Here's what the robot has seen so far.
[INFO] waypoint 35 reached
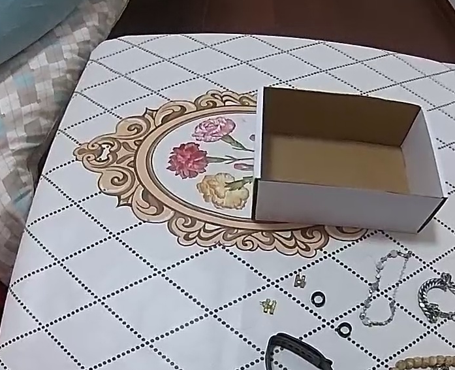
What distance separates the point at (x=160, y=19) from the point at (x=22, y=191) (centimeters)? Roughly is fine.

approximately 108 centimetres

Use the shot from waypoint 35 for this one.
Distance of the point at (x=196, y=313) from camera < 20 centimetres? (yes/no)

no

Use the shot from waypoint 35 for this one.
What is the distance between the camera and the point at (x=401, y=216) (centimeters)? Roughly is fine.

approximately 36 centimetres

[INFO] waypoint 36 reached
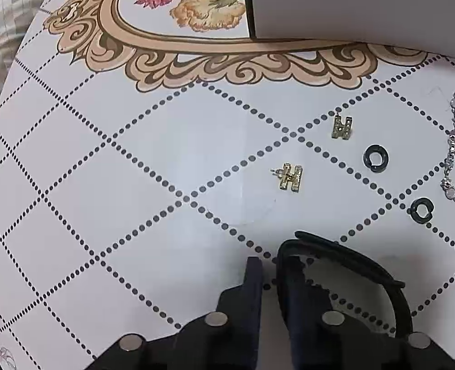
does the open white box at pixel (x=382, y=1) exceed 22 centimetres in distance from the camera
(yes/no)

no

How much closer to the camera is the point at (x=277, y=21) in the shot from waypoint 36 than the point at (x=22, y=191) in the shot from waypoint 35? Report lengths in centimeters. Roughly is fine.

31 centimetres

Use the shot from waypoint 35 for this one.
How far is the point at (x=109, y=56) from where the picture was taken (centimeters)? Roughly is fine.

approximately 55 centimetres

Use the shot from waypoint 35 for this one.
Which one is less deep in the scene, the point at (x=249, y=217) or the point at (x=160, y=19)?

the point at (x=249, y=217)

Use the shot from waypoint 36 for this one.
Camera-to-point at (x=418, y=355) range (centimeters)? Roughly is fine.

approximately 5 centimetres

